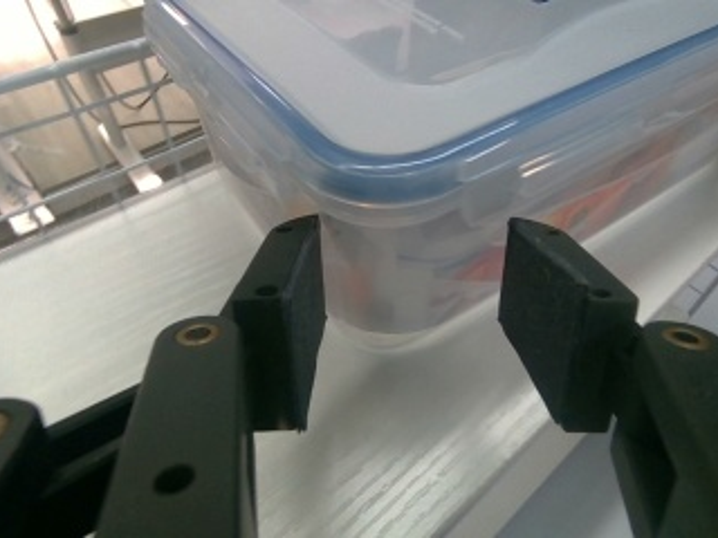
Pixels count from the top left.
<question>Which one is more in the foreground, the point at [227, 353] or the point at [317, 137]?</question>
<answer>the point at [227, 353]</answer>
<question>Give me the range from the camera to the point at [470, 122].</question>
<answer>approx. 10.3 cm</answer>
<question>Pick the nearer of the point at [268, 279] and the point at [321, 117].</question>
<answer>the point at [268, 279]</answer>
